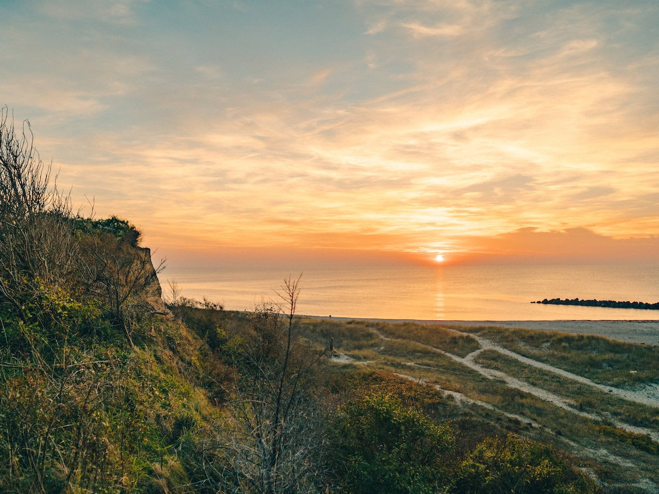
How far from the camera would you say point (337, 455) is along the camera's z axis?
11320 millimetres

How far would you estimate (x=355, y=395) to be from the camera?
16.2 metres

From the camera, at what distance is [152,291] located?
18101 mm

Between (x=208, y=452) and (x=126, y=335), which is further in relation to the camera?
(x=126, y=335)

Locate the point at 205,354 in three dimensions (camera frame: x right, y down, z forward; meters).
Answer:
(-5.74, 5.01, 16.27)

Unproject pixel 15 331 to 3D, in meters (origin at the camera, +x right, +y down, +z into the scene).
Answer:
(-7.45, 2.01, 8.23)

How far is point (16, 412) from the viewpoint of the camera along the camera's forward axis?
5337 mm

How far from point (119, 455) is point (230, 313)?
65.7 feet

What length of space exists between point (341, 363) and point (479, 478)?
18.8 m

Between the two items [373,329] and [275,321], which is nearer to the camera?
[275,321]

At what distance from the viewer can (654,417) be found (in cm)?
2154

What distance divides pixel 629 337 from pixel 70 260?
56682mm

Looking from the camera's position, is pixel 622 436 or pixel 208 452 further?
pixel 622 436

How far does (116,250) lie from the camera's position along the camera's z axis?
1782 centimetres

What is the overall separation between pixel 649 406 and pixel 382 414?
23.4 m

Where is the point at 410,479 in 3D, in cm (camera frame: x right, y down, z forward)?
(213, 616, 946)

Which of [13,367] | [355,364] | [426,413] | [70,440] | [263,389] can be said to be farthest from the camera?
[355,364]

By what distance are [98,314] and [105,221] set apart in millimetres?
12975

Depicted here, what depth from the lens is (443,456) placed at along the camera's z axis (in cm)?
1161

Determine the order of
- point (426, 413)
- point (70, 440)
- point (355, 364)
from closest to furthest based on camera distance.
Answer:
point (70, 440) → point (426, 413) → point (355, 364)

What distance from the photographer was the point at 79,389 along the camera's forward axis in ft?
21.0

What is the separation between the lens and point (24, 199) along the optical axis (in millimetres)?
9356

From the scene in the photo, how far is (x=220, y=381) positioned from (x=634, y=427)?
22.8 metres
